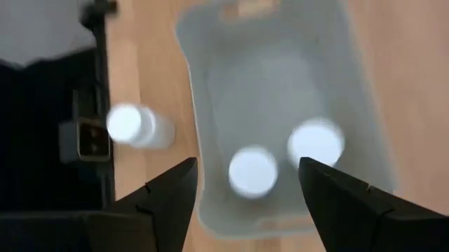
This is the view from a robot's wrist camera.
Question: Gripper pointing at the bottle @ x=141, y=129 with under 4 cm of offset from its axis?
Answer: No.

